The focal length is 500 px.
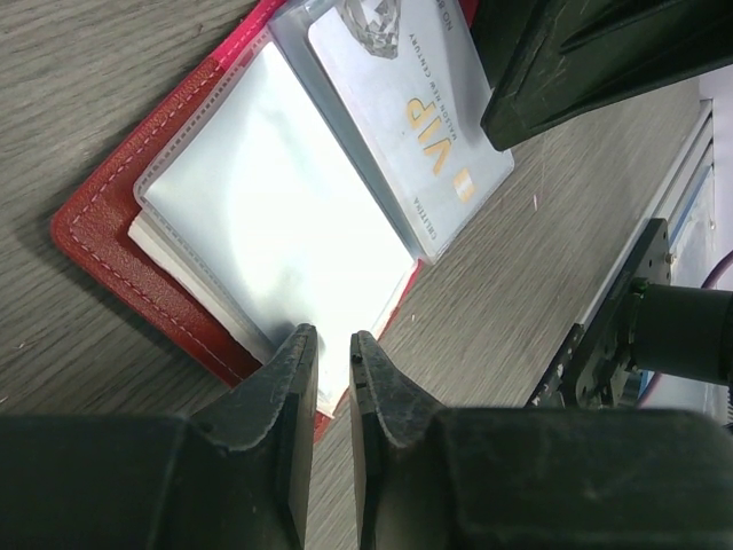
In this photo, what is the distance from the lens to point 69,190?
0.103 meters

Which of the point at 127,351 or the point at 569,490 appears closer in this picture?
the point at 569,490

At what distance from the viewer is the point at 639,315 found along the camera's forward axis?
34.8 centimetres

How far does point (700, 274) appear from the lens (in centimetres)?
55.3

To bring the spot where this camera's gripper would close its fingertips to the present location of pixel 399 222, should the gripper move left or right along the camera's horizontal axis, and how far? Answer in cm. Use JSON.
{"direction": "right", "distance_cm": 2.2}

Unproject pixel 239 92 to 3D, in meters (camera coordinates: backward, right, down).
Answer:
(-0.123, -0.032, -0.046)

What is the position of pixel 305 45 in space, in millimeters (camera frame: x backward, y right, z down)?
(-131, -16, -61)

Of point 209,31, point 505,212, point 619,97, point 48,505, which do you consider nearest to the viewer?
point 48,505

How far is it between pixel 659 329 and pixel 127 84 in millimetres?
348

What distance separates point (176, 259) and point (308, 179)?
4.5cm

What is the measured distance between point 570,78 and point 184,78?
0.112 m

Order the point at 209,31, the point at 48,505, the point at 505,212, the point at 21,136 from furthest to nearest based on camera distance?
the point at 505,212
the point at 209,31
the point at 21,136
the point at 48,505

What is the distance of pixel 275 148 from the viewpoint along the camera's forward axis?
0.431 feet

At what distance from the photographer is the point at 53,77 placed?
3.89 inches

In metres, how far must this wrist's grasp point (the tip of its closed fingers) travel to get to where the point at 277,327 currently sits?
0.017

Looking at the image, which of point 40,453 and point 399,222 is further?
point 399,222

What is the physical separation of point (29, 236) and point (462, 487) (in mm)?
103

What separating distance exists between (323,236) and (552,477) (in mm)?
120

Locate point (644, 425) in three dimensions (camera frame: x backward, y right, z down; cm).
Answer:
(-3.5, 1.9, 1.0)

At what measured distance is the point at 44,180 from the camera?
99 mm

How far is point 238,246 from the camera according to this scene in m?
0.127

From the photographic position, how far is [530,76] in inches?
5.92

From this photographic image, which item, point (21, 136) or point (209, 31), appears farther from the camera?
point (209, 31)

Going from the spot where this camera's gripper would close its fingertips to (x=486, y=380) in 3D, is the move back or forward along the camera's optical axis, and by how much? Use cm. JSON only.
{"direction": "forward", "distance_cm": 9.5}

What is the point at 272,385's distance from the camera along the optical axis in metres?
0.096

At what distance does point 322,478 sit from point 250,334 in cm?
6.5

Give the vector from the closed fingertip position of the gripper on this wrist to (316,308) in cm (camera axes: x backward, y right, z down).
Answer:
(-0.2, -0.4, -0.9)
